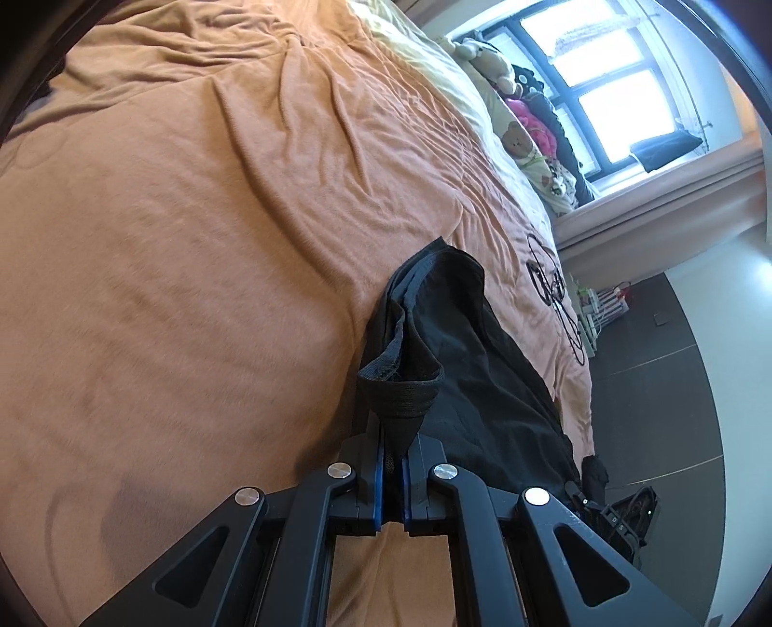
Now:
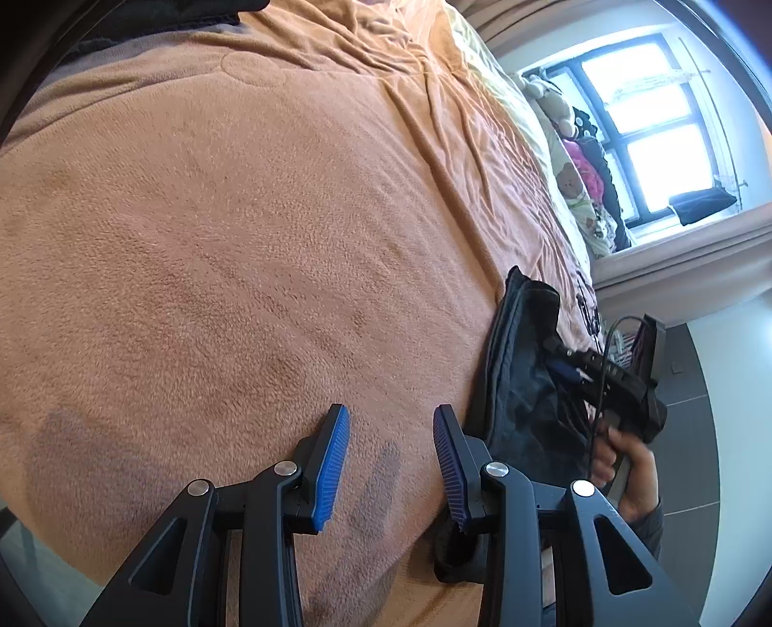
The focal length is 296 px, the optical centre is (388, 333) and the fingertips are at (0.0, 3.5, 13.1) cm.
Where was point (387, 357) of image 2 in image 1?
[122, 441]
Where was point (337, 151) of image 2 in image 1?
[89, 205]
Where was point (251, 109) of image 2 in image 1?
[19, 201]
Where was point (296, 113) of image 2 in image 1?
[60, 181]
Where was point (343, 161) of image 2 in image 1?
[93, 214]
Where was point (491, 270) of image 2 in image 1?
[327, 272]
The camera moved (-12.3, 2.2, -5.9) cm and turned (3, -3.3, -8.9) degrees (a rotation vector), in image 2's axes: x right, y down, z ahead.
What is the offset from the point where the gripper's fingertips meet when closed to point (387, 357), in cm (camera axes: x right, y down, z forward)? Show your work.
Same point in image 1: (122, 441)
Lens distortion: too large to triangulate
Estimated depth ≈ 15.3 cm
Right of the camera = (x − centre x) × depth / focal length = (387 − 388) × 15.3 / 296 = -0.1 cm
Down from the camera = (y − centre y) × depth / focal length = (357 − 333) × 15.3 / 296 = 1.2 cm
From the fingertips = (right, down, depth) − fingertips = (-0.1, 1.2, 15.3) − (0.0, 3.5, 13.1) = (-0.1, -2.3, 2.2) cm
Would the fingertips close on that exact spot? no
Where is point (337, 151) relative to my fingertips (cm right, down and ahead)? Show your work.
Same point in image 1: (89, 205)
Lens distortion: too large to triangulate
Estimated depth ≈ 16.5 cm
Right of the camera ≈ -3.4 cm
Down from the camera ≈ -11.9 cm
From the fingertips = (right, down, depth) − fingertips = (-3.4, -11.9, 16.5) − (0.0, 3.5, 13.1) = (-3.4, -15.4, 3.4) cm
Would the fingertips close on that exact spot? no
